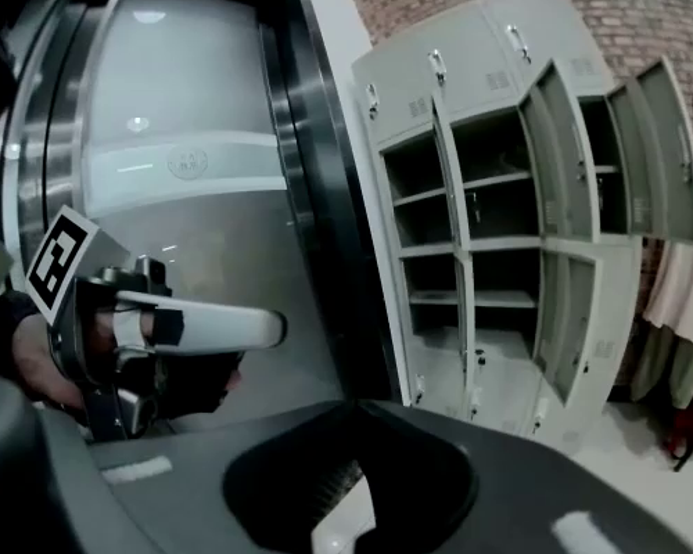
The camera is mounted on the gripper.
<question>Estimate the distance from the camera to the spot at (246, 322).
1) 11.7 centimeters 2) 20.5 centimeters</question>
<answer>1)</answer>
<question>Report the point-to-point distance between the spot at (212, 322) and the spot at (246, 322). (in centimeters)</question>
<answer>1.9 centimeters.</answer>
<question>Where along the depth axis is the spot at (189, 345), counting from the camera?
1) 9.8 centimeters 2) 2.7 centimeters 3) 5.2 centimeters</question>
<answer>1)</answer>
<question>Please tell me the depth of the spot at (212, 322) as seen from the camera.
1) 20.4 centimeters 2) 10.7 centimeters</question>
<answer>2)</answer>
